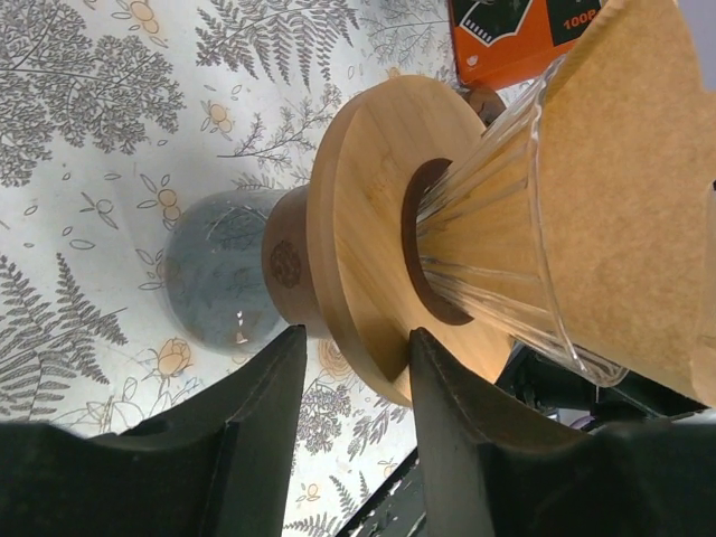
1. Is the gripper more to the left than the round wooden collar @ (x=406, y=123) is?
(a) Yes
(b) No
a
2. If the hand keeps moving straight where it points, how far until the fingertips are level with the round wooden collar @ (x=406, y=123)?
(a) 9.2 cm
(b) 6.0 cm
b
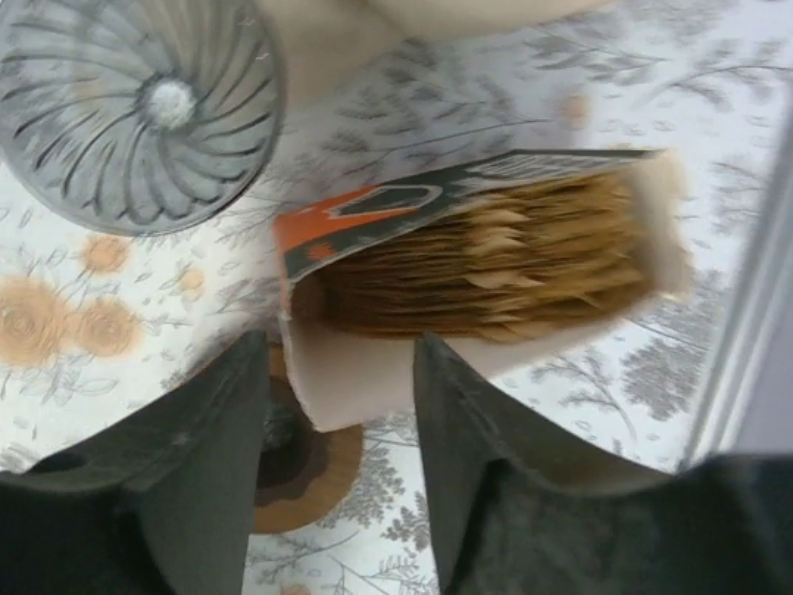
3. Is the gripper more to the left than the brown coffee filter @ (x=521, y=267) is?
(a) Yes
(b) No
a
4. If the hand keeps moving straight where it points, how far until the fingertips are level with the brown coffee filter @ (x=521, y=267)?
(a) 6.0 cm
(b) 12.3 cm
a
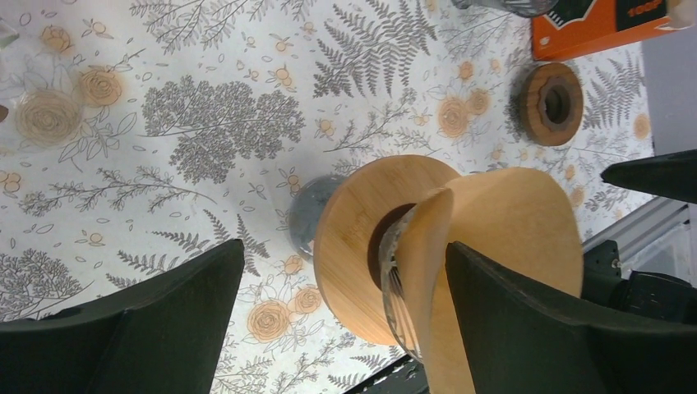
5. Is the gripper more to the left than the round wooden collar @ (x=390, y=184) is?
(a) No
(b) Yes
b
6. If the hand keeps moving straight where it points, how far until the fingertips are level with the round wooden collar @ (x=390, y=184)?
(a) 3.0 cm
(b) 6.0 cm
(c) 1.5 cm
b
